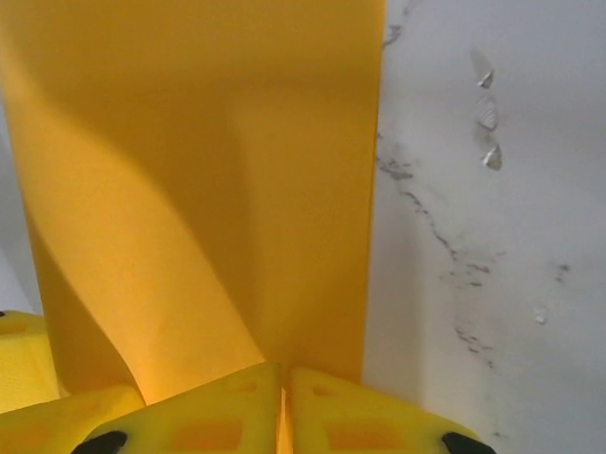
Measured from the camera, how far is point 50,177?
12.6cm

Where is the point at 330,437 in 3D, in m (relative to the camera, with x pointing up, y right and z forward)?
(-0.032, 0.004, 0.070)

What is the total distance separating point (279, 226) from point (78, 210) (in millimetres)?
69

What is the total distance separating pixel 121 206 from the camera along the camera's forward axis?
4.41 inches

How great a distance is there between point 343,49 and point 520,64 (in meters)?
0.03

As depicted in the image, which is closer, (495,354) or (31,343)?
(495,354)

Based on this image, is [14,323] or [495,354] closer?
[495,354]

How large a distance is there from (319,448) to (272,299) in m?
0.03

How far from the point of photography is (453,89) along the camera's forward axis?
2.41 inches

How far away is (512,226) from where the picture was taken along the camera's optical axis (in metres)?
0.06

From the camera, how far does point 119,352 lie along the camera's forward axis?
12.9 cm

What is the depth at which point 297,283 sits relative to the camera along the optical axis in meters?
0.09

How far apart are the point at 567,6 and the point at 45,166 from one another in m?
0.13

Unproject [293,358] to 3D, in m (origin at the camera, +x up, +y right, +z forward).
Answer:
(-0.026, -0.002, 0.092)

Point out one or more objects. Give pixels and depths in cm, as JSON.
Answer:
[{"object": "sheet", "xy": [192, 139], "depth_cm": 9.2}]

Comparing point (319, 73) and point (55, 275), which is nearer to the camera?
point (319, 73)

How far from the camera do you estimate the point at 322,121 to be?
7.4cm

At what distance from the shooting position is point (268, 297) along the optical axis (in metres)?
0.09
